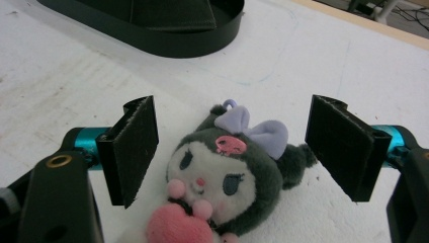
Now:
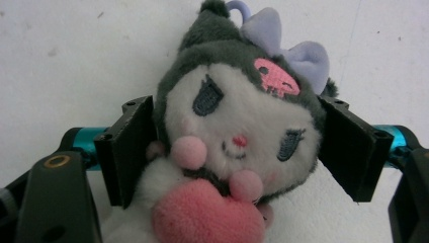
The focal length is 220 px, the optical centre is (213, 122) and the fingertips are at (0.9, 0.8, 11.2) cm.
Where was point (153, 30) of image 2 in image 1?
[181, 122]
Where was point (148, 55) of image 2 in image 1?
[176, 138]
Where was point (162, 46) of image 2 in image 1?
[185, 131]
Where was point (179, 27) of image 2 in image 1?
[198, 119]
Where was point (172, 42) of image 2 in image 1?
[192, 129]
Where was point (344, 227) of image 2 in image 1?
out of view
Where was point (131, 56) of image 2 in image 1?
[165, 139]
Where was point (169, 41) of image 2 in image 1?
[190, 128]
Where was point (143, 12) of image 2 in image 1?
[175, 110]
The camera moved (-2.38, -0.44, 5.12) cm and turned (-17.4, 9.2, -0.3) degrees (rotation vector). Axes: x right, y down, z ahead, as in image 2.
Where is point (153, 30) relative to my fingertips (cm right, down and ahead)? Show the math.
In image 1: (181, 122)
Lens distortion: small
Corrected for the turn = (181, 122) rotated by (17.4, -9.2, 0.3) degrees = (141, 51)
Disparity in y = 51 - 30 = 21 px
Pixels from centre = 51 - 122 = -71 px
Depth = (focal length * move down - pixels from centre * move ahead) / disparity = (220 * (-0.44) - (-71) * 5.12) / 21 = (-96.8 - (-363.52)) / 21 = 266.72 / 21 = 12.7 cm
Right of the camera = (x - centre x) * depth / focal length = (153 - 213) * 12.7 / 220 = -3.5 cm
Down from the camera = (y - centre y) * depth / focal length = (30 - 122) * 12.7 / 220 = -5.3 cm
From the fingertips = (right, down, depth) - fingertips = (-3.5, -5.3, 12.7) - (0.9, 0.8, 11.2) = (-4.4, -6.1, 1.5) cm
Between the fingers? no
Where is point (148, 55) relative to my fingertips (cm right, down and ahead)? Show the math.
In image 1: (176, 138)
Lens distortion: small
Corrected for the turn = (176, 138) rotated by (17.4, -9.2, 0.3) degrees = (137, 69)
Disparity in y = 69 - 55 = 14 px
Pixels from centre = 69 - 122 = -53 px
Depth = (focal length * move down - pixels from centre * move ahead) / disparity = (220 * (-0.44) - (-53) * 5.12) / 14 = (-96.8 - (-271.36)) / 14 = 174.56 / 14 = 12.5 cm
Right of the camera = (x - centre x) * depth / focal length = (148 - 213) * 12.5 / 220 = -3.7 cm
Down from the camera = (y - centre y) * depth / focal length = (55 - 122) * 12.5 / 220 = -3.8 cm
From the fingertips = (right, down, depth) - fingertips = (-3.7, -3.8, 12.5) - (0.9, 0.8, 11.2) = (-4.6, -4.6, 1.3) cm
Between the fingers? no
